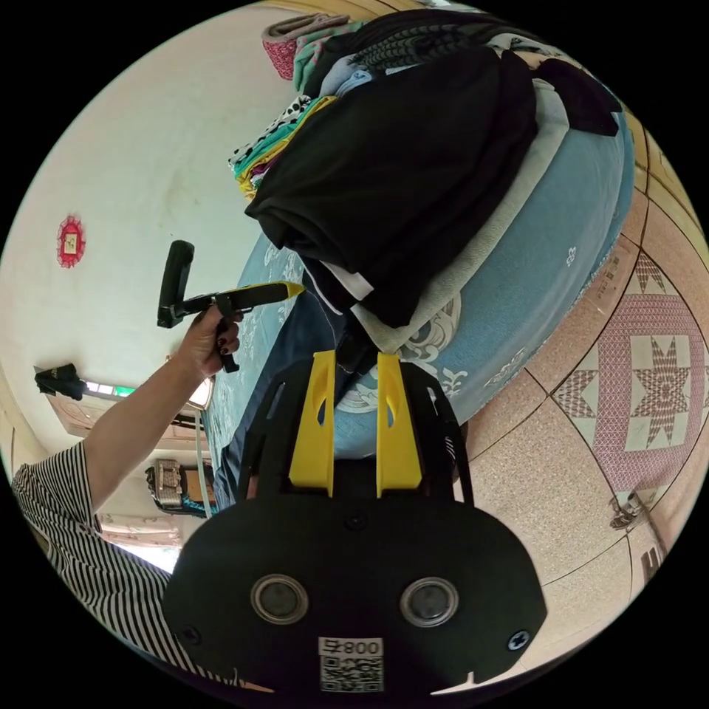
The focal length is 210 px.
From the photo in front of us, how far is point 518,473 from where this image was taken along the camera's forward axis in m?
0.57

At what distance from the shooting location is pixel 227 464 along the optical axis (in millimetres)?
745

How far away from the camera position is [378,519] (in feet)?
0.15

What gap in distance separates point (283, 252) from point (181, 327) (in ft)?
3.50

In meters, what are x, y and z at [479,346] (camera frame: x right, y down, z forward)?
(0.143, -0.017, 0.219)

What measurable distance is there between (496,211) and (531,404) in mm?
731

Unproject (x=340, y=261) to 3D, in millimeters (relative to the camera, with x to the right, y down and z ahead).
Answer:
(-14, -78, 152)

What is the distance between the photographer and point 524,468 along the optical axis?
0.56 m

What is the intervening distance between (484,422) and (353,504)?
84.7cm

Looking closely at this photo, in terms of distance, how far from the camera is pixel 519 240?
0.16 meters

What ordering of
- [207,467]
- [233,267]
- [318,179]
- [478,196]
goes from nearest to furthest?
[478,196], [318,179], [233,267], [207,467]

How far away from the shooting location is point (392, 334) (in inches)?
7.83

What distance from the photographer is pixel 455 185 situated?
0.418ft

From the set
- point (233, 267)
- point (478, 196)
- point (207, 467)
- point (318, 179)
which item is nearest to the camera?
point (478, 196)

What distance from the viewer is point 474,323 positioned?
205 millimetres

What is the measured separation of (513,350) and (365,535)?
0.32 m

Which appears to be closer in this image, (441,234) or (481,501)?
(441,234)

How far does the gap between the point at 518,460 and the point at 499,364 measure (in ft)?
2.03

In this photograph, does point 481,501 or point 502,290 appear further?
point 481,501

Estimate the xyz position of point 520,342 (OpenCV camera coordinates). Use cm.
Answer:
(23.4, -2.7, 24.5)

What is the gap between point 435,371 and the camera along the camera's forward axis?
0.765 feet

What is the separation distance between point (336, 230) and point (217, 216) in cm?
116.2

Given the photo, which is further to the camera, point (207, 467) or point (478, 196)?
point (207, 467)
